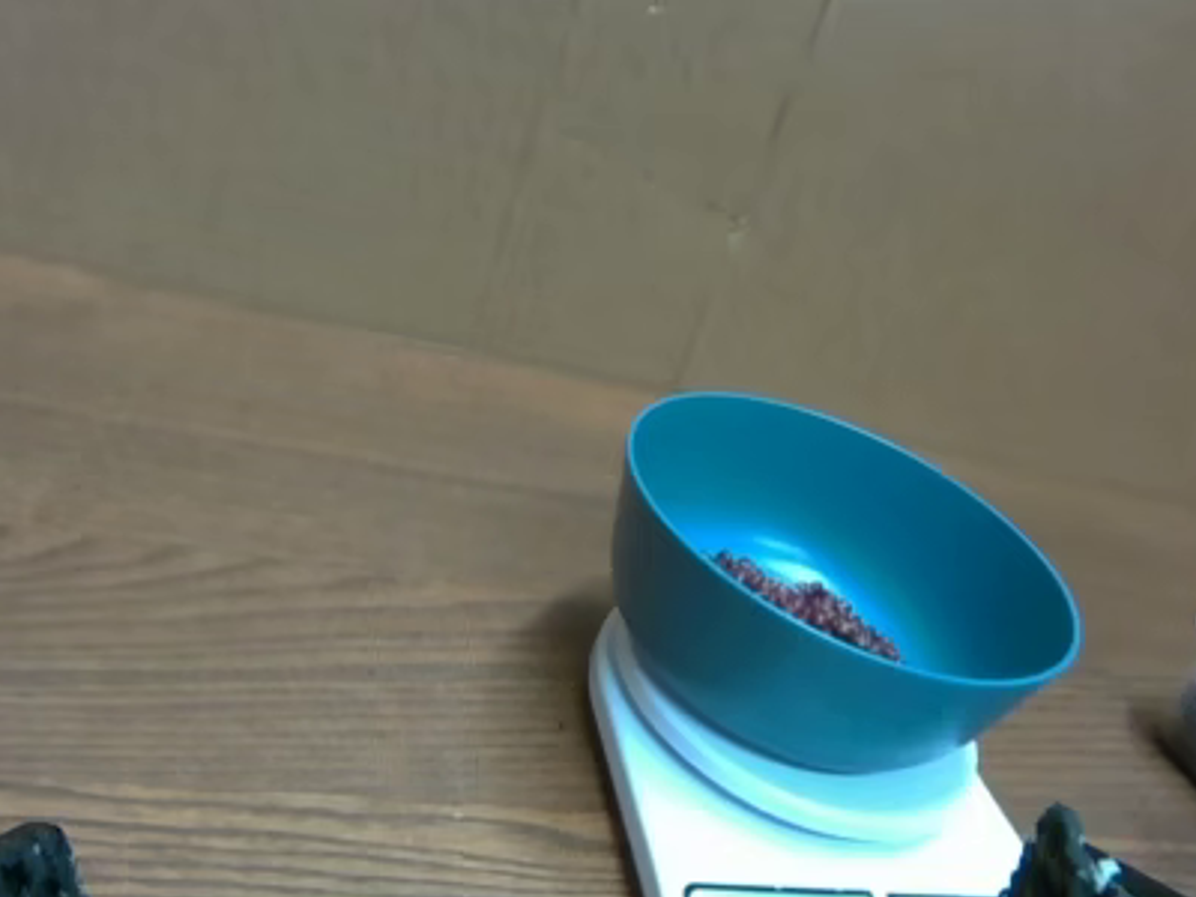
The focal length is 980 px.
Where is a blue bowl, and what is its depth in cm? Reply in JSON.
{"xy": [760, 479], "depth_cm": 41.6}
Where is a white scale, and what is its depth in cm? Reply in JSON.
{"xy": [820, 877], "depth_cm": 31.0}
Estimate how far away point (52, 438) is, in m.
0.411
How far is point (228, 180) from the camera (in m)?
0.552
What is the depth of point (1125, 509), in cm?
77.6
